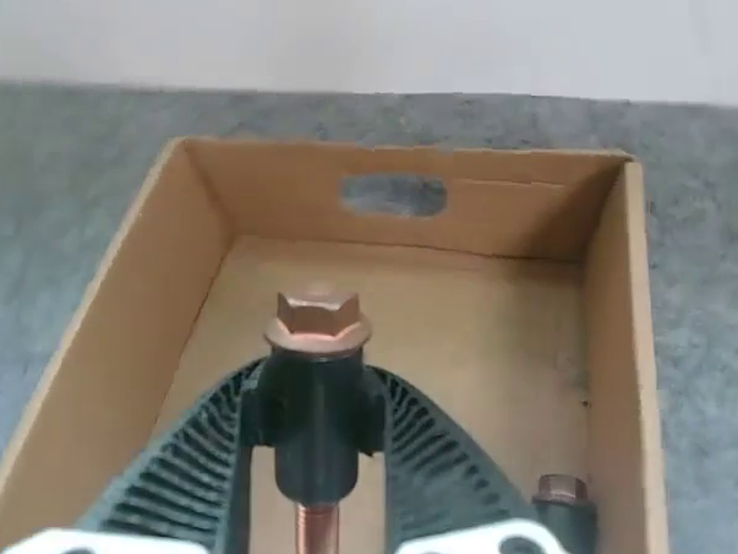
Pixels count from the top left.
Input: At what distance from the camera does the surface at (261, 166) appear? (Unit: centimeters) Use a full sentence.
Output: Relative to the camera, the surface at (261, 166) sits at a depth of 26 centimeters.
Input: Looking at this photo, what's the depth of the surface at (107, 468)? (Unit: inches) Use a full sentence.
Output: The camera sees the surface at (107, 468) at a depth of 9 inches.
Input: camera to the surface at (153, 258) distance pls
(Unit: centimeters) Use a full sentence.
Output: From where the picture was taken, the surface at (153, 258) is about 24 centimeters away.
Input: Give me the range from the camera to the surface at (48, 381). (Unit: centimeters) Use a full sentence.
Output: From where the picture was taken, the surface at (48, 381) is about 20 centimeters away.
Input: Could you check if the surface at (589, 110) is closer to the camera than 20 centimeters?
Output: No.
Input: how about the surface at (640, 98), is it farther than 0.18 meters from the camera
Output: Yes.
